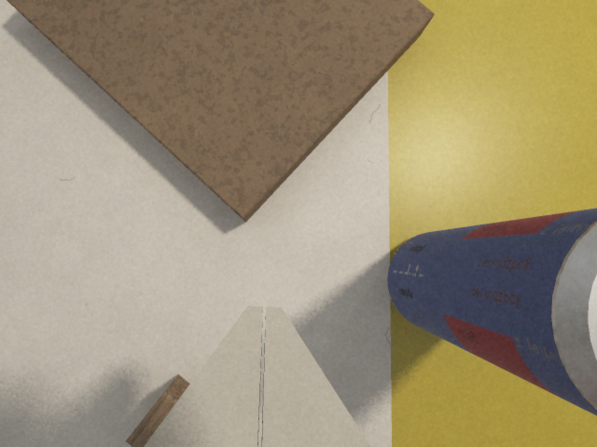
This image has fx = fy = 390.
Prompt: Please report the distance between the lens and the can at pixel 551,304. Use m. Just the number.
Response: 0.092

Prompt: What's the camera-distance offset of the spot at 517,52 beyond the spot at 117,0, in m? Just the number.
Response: 0.038

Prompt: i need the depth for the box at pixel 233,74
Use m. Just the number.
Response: 0.200

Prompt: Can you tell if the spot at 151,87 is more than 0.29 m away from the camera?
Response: no

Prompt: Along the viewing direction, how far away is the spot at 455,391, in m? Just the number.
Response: 0.219

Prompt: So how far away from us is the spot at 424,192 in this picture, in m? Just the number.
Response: 0.227

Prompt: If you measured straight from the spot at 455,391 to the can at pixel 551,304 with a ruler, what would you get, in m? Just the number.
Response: 0.149

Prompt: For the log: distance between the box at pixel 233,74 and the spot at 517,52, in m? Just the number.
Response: 0.165

